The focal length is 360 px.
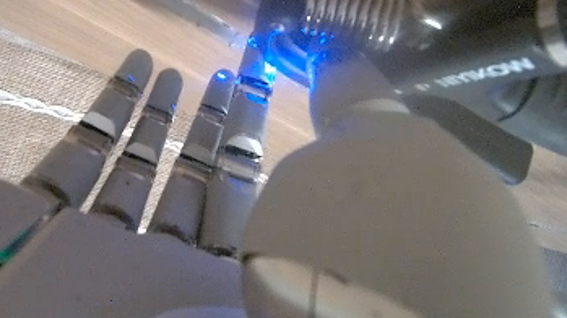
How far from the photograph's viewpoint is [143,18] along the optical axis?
7.05 inches

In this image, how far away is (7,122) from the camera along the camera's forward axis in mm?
305

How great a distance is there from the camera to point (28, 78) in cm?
31.3

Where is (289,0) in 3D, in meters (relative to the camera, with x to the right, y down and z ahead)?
(0.001, -0.044, 0.112)

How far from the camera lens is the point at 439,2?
116mm

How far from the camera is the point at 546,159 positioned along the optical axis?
8.24 inches

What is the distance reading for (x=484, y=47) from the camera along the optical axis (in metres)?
0.11

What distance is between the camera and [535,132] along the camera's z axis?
5.22 inches

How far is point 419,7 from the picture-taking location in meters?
0.11

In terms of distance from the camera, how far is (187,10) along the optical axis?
6.21 inches

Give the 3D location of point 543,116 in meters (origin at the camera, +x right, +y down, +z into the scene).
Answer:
(0.072, -0.012, 0.126)

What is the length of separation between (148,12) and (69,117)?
236 millimetres

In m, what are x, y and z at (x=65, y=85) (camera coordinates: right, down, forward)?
(-0.227, -0.072, 0.337)
